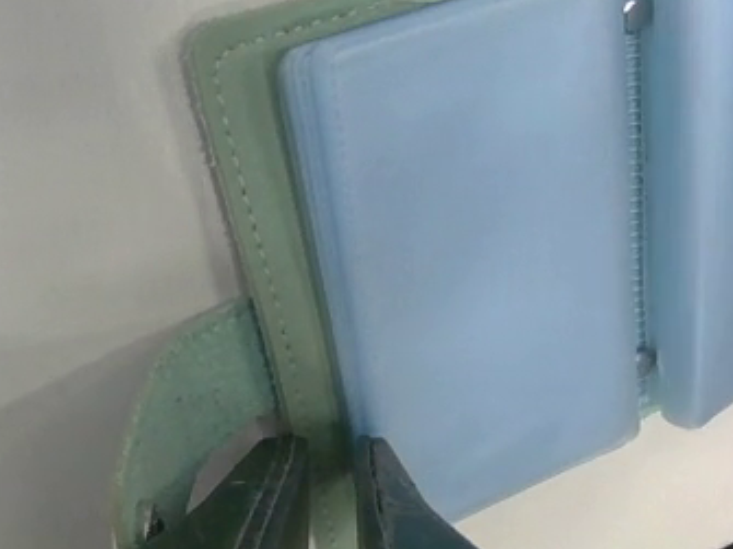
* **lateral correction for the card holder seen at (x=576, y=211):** Right
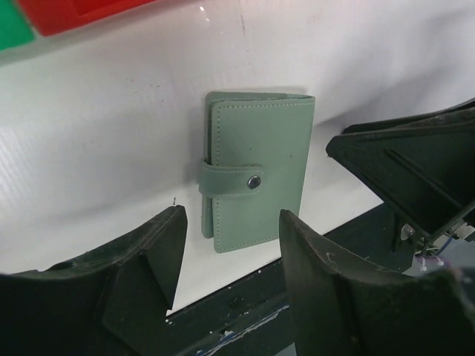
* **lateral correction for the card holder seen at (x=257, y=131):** Right
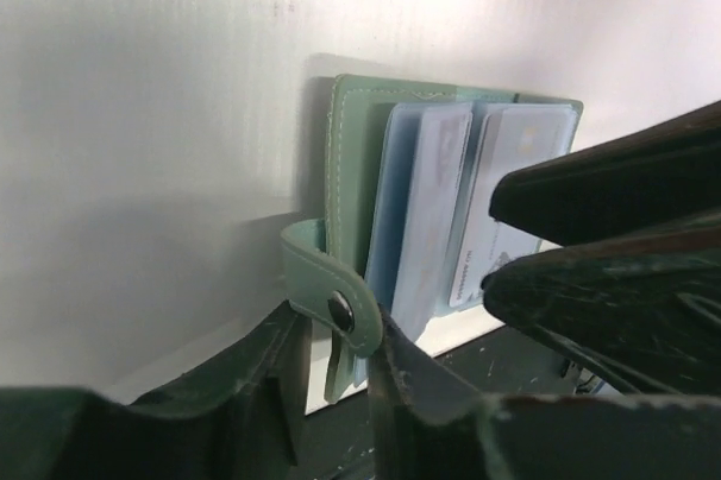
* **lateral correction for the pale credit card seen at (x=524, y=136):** Right
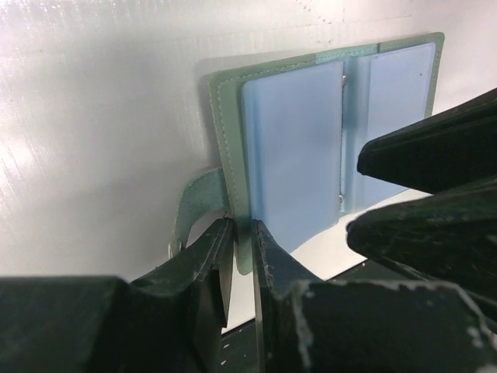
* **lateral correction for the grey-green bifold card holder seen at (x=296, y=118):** Right
